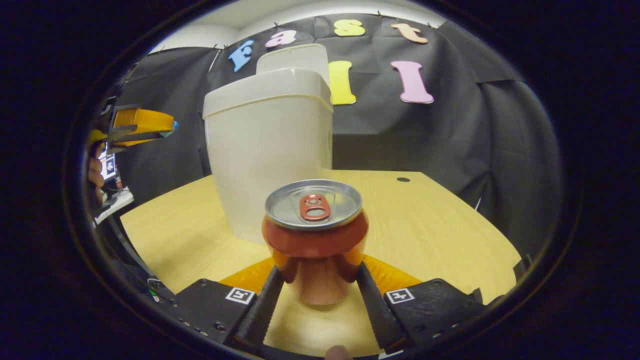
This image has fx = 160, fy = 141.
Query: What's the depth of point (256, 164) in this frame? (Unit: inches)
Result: Depth: 7.6 in.
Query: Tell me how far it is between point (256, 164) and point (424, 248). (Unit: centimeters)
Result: Best guess: 29.6 cm.
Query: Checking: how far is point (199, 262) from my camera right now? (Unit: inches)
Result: The camera is 7.0 in from point (199, 262).
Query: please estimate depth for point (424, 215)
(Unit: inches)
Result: It's roughly 11.7 in from the lens.
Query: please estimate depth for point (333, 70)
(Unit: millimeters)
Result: That's 580 mm.
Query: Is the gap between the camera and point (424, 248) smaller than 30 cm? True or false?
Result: True.
